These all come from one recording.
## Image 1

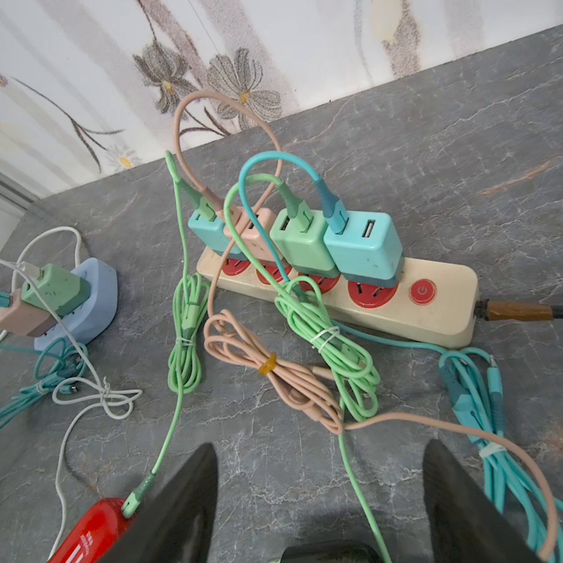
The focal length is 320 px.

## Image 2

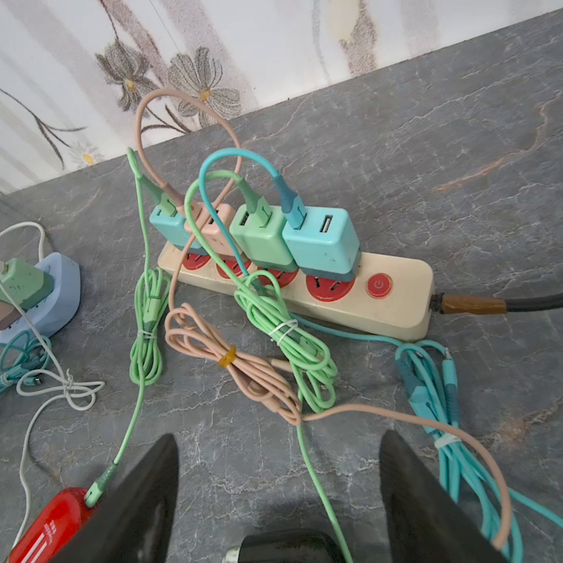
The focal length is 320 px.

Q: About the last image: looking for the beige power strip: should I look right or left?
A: right
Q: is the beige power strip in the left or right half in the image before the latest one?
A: right
